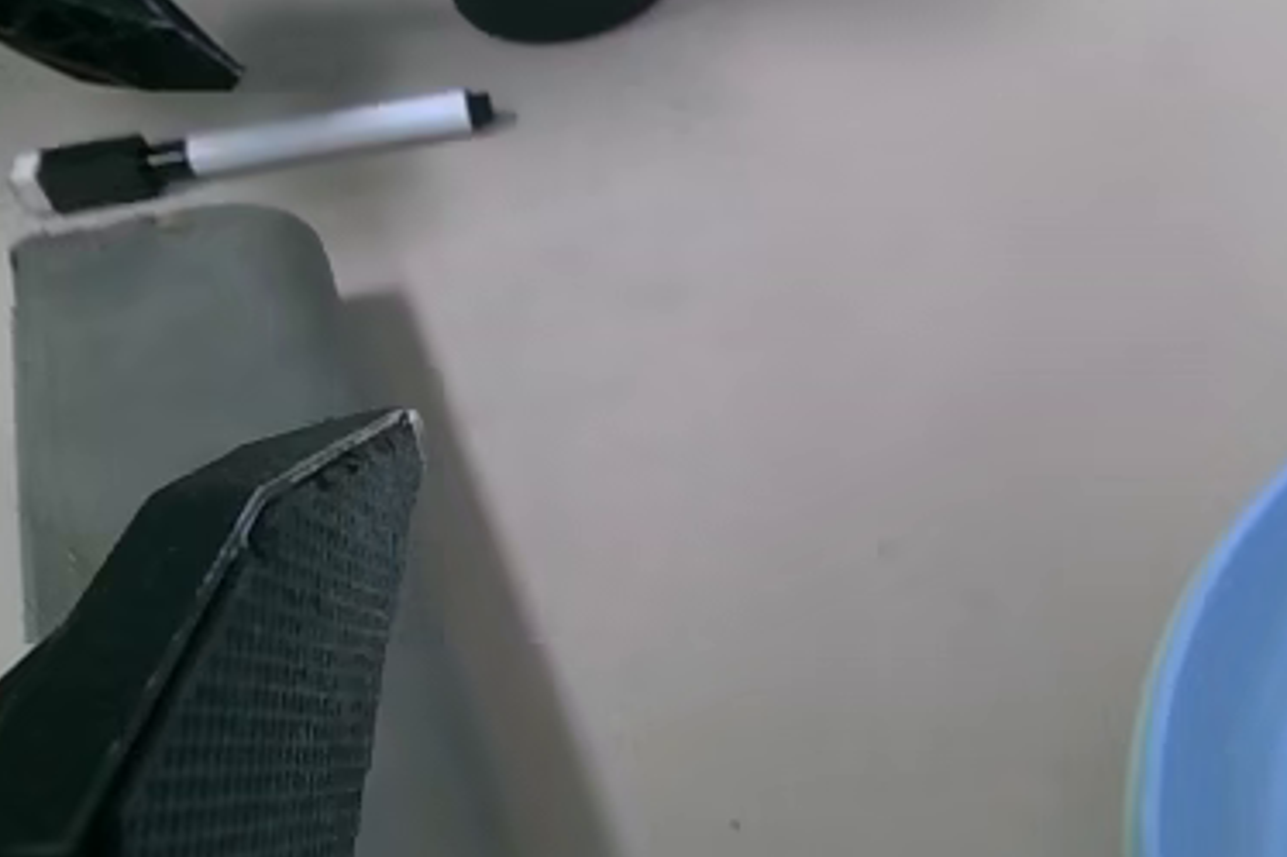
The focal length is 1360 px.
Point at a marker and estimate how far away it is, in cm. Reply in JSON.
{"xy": [129, 170], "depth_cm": 30.2}
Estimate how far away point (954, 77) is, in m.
0.307
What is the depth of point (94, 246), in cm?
24.8
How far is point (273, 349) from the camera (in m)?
0.237
